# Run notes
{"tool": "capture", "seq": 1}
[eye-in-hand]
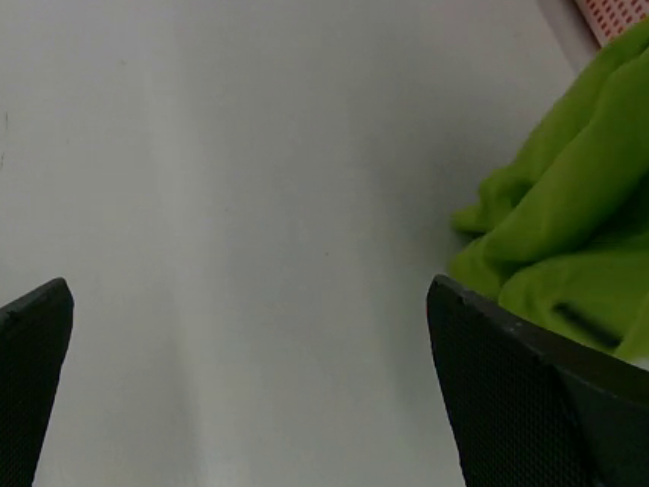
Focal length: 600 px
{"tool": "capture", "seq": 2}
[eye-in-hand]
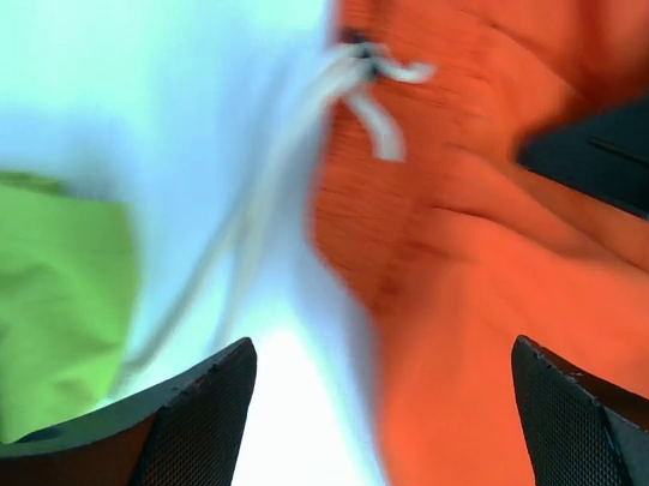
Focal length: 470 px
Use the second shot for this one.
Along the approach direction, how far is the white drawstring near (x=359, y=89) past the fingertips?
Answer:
123 mm
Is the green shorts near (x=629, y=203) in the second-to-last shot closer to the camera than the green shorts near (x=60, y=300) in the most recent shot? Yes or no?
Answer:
No
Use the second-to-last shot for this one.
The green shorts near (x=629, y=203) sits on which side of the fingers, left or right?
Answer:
Right
